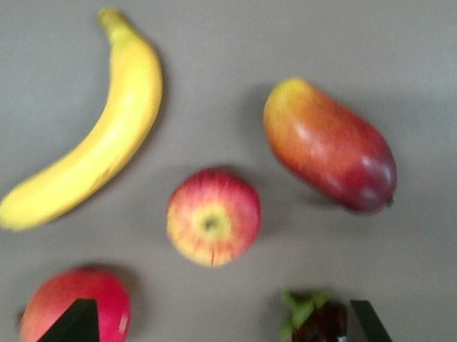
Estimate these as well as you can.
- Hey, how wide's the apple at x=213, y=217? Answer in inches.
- 2.6 in.
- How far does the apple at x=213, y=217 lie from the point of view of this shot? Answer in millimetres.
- 298 mm.
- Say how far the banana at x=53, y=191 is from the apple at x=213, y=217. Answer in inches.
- 5.1 in.
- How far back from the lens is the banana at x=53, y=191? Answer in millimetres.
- 325 mm.
